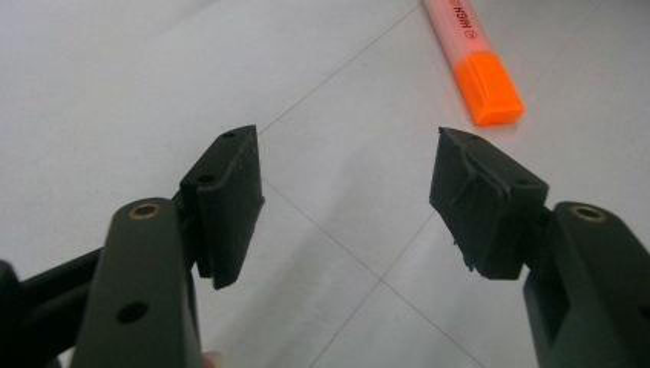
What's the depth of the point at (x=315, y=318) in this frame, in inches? 5.1in
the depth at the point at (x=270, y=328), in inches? 5.0in
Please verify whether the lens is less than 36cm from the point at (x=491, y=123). yes
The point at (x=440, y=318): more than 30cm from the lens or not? no
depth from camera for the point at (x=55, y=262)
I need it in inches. 5.5in
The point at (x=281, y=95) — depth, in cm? 18.4cm
